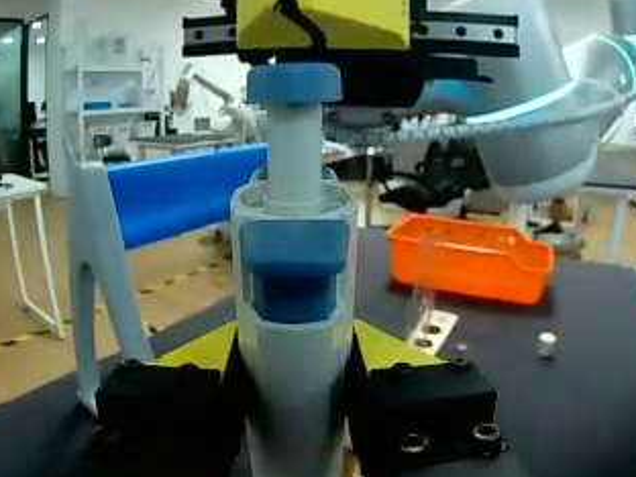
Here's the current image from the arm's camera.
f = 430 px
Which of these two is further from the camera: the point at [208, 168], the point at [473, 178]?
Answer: The point at [473, 178]
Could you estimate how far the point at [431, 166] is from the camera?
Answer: 294.5 centimetres
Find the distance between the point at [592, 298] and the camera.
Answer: 66.3 centimetres
